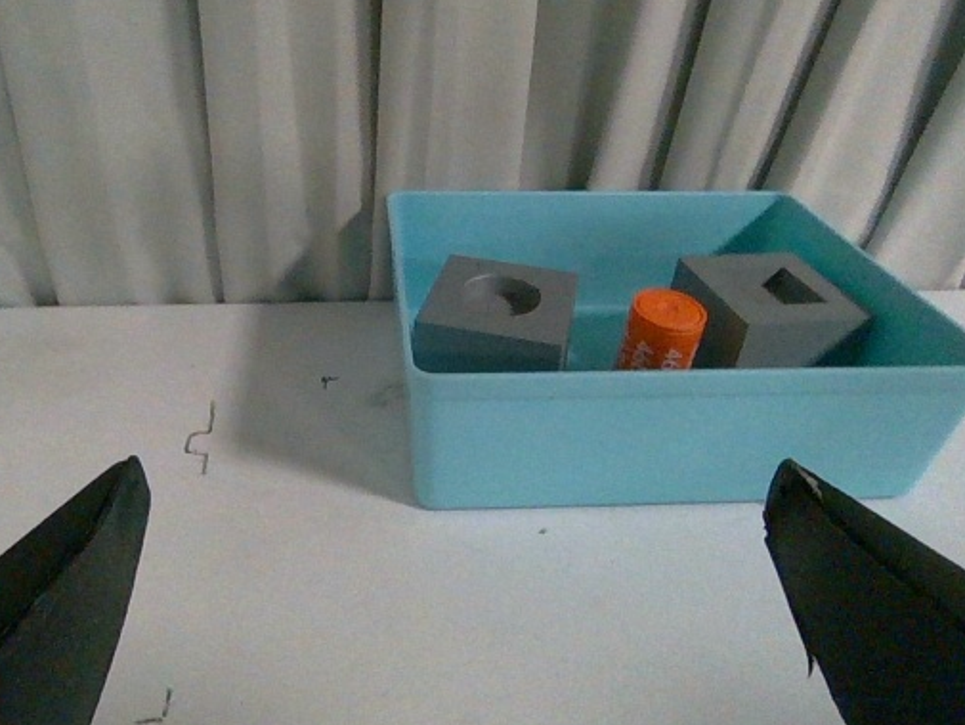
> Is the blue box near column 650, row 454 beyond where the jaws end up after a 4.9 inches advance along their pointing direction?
yes
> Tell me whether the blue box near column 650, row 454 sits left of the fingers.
no
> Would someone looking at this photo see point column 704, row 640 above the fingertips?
no
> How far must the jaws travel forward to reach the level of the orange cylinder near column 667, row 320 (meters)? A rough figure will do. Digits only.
0.30
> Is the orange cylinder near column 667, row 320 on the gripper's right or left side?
right
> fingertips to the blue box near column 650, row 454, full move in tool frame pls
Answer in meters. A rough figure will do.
right by 0.14, down by 0.21, forward by 0.24
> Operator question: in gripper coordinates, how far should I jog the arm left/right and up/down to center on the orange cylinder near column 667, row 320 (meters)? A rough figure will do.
right by 0.16, down by 0.16
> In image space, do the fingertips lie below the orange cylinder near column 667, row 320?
yes
